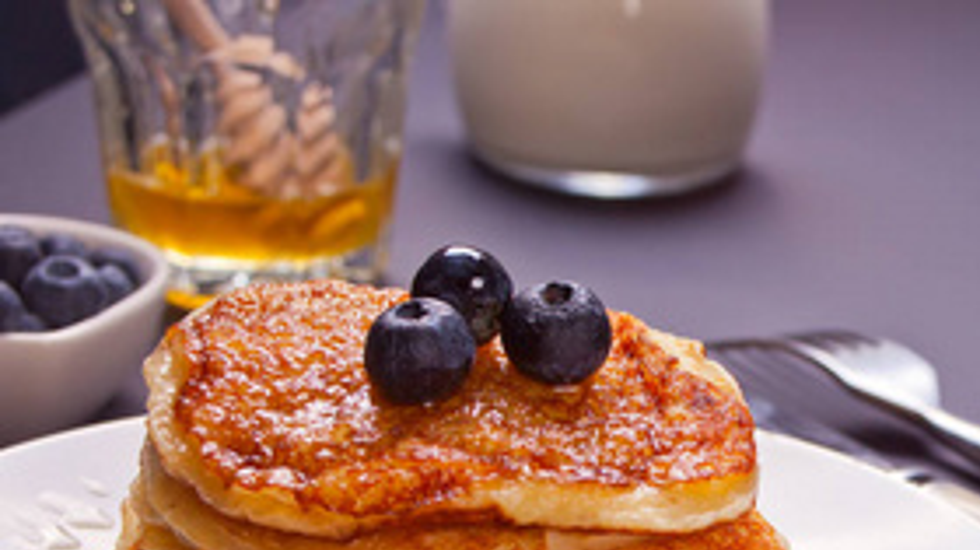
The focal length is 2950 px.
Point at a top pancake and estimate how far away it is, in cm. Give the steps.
Location: (446, 457)
Opposite edges: (152, 401), (754, 457)
Span in the image = sqrt((754 - 152)^2 + (457 - 401)^2) = 605 px
Actual span ≈ 8.9 cm
Depth = focal length * actual span / span in the image = 2950 * 8.9 / 605 = 43.4 cm
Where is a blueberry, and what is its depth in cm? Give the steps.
Location: (554, 331)
Opposite edges: (502, 320), (607, 345)
Span in the image = sqrt((607 - 502)^2 + (345 - 320)^2) = 108 px
Actual span ≈ 1.6 cm
Depth = focal length * actual span / span in the image = 2950 * 1.6 / 108 = 43.7 cm
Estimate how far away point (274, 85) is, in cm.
63.5
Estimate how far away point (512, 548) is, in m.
0.424
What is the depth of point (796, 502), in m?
0.533
